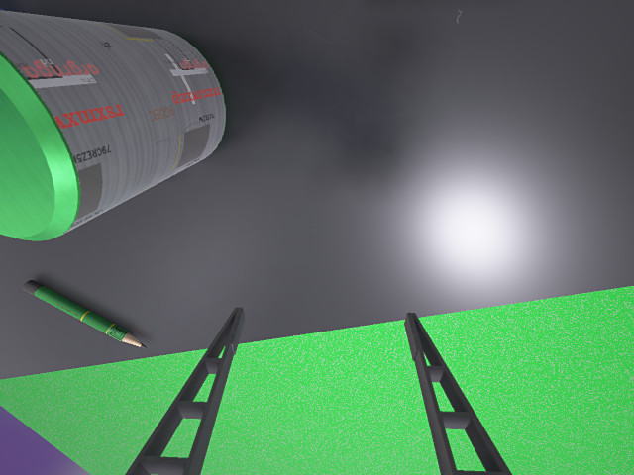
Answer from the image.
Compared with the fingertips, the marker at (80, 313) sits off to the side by 0.249 m to the left.
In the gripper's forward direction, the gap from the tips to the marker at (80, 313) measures 0.103 m.
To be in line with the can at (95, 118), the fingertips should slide 0.076 m to the left.
